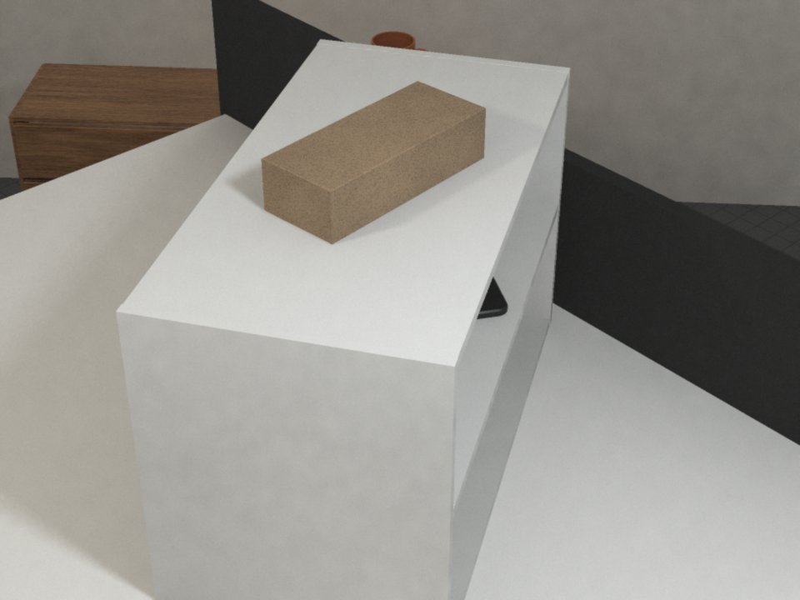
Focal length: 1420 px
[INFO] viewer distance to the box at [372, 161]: 111cm.
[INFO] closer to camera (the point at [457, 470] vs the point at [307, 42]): The point at [457, 470].
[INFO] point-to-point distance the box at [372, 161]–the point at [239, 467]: 26cm.
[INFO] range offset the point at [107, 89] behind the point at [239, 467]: 138cm.
